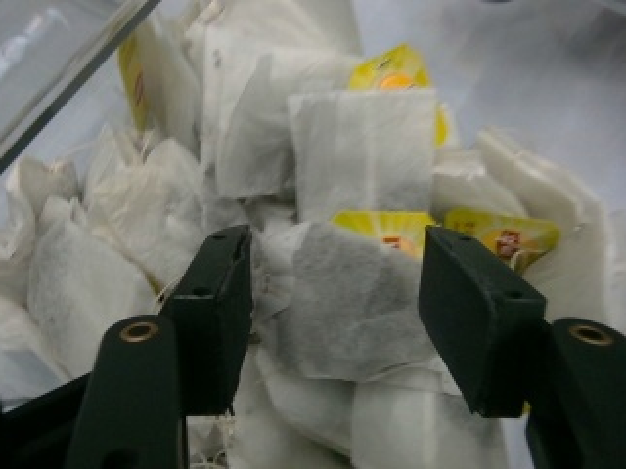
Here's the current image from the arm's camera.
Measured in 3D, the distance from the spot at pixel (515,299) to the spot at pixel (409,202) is 6 cm.
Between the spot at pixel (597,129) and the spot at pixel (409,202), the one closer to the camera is the spot at pixel (409,202).
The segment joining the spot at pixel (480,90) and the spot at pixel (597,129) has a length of 6 cm.
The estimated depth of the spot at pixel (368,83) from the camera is 12 cm.
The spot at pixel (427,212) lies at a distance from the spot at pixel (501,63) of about 13 cm.
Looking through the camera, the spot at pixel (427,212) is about 12 cm away.
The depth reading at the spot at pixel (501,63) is 21 cm.
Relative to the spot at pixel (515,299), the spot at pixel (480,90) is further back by 14 cm.
